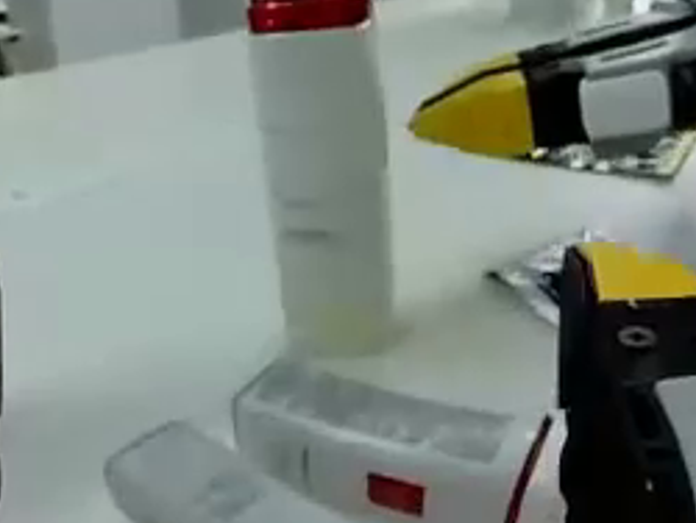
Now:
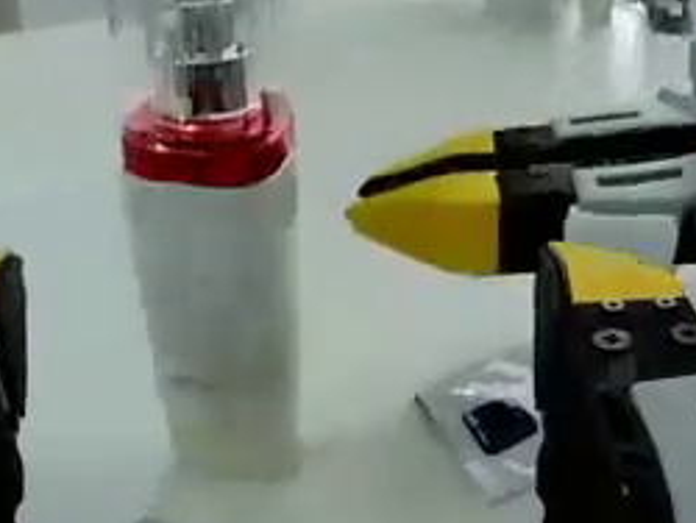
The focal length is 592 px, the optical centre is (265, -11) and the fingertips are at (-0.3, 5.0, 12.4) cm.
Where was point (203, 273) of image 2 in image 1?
[315, 117]
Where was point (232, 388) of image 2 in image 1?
[341, 236]
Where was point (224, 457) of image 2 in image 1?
[331, 316]
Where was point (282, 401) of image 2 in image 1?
[381, 264]
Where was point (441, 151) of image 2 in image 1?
[477, 70]
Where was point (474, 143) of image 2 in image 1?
[503, 61]
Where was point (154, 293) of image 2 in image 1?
[273, 145]
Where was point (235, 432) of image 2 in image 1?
[343, 285]
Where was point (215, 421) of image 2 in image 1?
[326, 268]
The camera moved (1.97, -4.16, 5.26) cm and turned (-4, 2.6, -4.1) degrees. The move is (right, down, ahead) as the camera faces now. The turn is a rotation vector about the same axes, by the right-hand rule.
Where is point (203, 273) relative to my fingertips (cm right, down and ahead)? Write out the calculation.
Same point in image 1: (315, 117)
Lens distortion: too large to triangulate
Estimated depth ~ 12.6 cm
Right of the camera ~ -1.4 cm
Down from the camera ~ 6.6 cm
From the fingertips = (right, down, depth) - fingertips = (-1.4, 6.6, 12.6) - (-0.3, 5.0, 12.4) = (-1.1, 1.6, 0.2) cm
If I closed now, would that point be between the fingertips? maybe
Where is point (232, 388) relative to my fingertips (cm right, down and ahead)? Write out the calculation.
Same point in image 1: (341, 236)
Lens distortion: too large to triangulate
Estimated depth ~ 13.3 cm
Right of the camera ~ -0.9 cm
Down from the camera ~ 10.8 cm
From the fingertips = (right, down, depth) - fingertips = (-0.9, 10.8, 13.3) - (-0.3, 5.0, 12.4) = (-0.6, 5.8, 0.9) cm
If I closed now, would that point be between the fingertips? no
